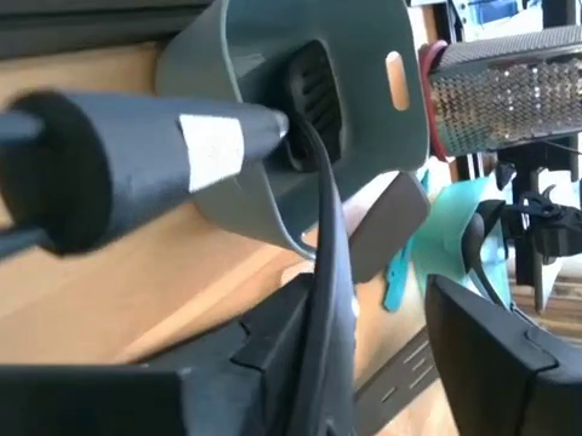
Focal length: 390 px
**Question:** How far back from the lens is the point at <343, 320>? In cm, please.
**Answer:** 9.3 cm.

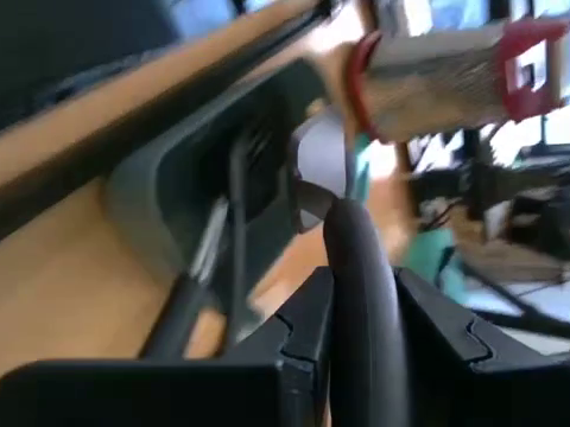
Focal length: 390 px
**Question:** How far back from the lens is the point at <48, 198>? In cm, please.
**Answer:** 23.2 cm.

